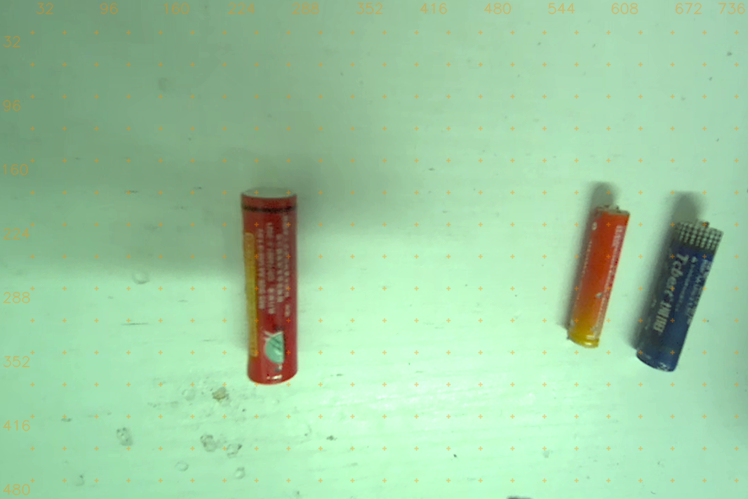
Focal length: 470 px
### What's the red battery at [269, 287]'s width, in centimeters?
1.3 cm

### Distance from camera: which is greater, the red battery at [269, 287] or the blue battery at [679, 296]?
the blue battery

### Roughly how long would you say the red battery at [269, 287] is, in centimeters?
5.1 cm

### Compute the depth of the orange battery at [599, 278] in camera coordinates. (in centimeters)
14.8 cm

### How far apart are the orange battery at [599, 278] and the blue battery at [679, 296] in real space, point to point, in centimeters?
3.0 cm

